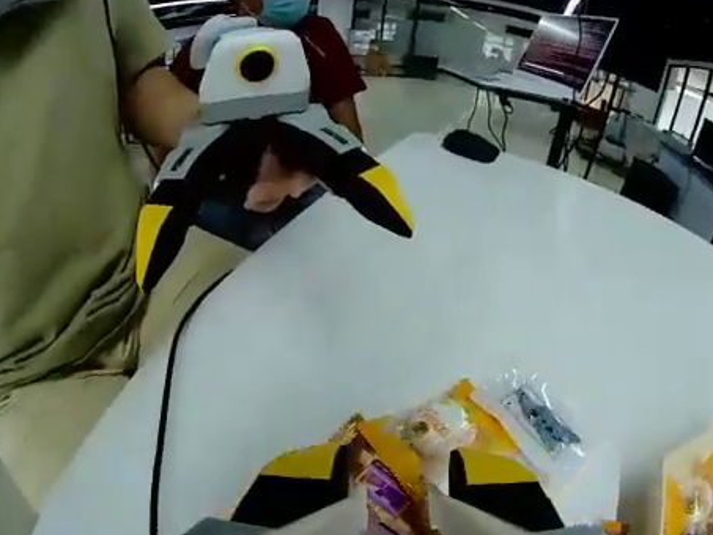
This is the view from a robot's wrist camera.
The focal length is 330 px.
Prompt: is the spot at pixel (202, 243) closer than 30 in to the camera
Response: yes

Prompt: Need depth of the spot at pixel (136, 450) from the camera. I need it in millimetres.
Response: 146 mm

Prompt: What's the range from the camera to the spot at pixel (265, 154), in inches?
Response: 9.4 in

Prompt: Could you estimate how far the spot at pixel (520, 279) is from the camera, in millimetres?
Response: 269 mm

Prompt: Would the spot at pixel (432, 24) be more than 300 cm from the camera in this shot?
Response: yes

